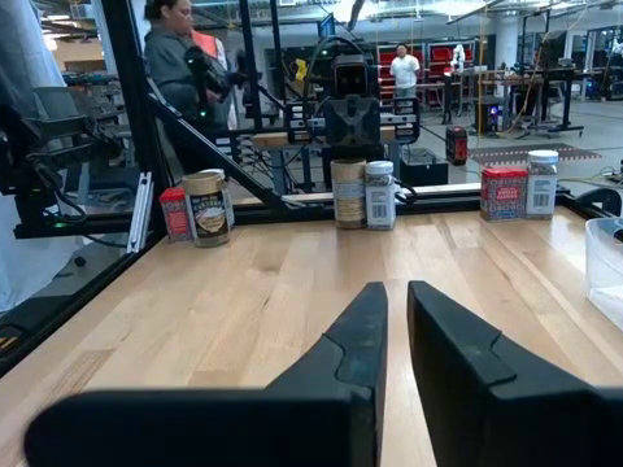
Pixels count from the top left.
Q: Depth ordering question: point (423,389) in front of point (521,21) relative to the camera?
A: yes
Q: What's the depth to point (90,230) in centimetres?
A: 81.7 cm
Q: how much further is point (247,230) than point (427,317) from the cam
(in centimetres)
A: 66.5 cm
Q: So how far away from us is point (489,51) in this picture in centimetres?
A: 445.2 cm
